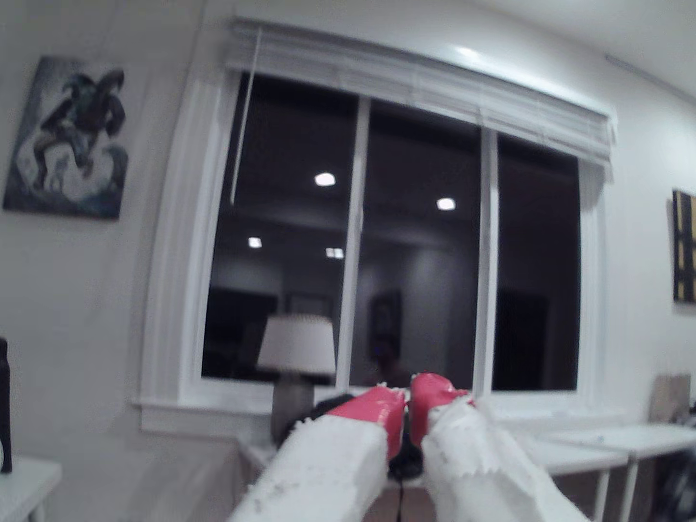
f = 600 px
Can you see whether the spot at pixel 318,154 or the spot at pixel 687,259 is farther from the camera?
Answer:
The spot at pixel 687,259 is the more distant one.
From the camera, how far is the spot at pixel 575,261? No need to be exact.
Answer:
Roughly 236 cm from the viewpoint.
Determine whether the spot at pixel 639,195 or the spot at pixel 349,161 is closer to the camera.
Answer:
The spot at pixel 349,161 is the nearer one.
Work out how far the spot at pixel 452,180 is from the camera's viewpoint. No need to be exact.
Answer:
That's 227 cm.
